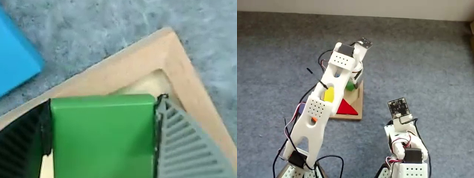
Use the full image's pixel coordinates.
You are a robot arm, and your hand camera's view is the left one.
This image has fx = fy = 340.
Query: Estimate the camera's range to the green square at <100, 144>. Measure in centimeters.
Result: 12.2 cm.
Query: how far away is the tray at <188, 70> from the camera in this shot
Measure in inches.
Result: 4.8 in.
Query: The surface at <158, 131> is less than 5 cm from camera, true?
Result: No.
